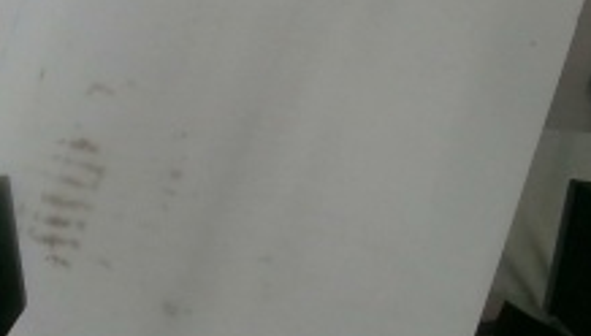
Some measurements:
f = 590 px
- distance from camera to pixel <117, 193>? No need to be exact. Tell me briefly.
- Around 316 millimetres.
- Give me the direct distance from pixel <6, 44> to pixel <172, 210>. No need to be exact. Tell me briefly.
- Approximately 134 millimetres.
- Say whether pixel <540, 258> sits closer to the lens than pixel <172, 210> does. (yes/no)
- no
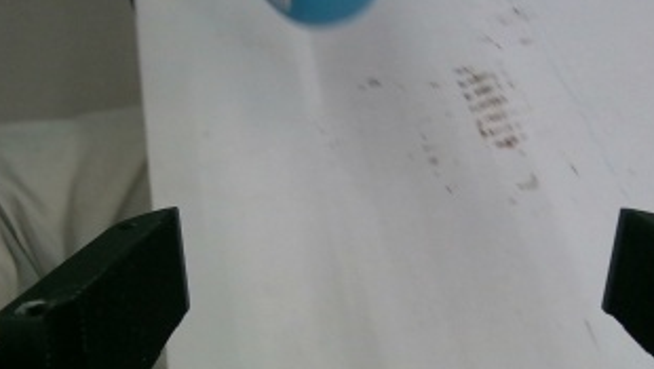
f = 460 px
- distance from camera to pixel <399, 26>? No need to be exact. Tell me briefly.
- Around 354 millimetres.
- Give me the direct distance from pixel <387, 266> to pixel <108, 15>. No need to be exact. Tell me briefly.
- Approximately 1197 millimetres.
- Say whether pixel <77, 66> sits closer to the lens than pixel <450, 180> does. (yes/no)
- no
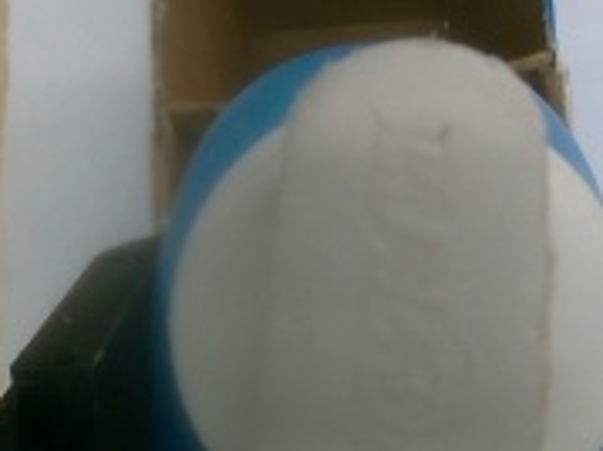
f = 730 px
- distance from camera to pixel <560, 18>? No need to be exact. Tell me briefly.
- Around 348 millimetres.
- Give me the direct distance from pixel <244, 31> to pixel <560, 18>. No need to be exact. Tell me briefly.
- Approximately 149 millimetres.
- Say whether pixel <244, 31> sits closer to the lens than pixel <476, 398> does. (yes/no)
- no
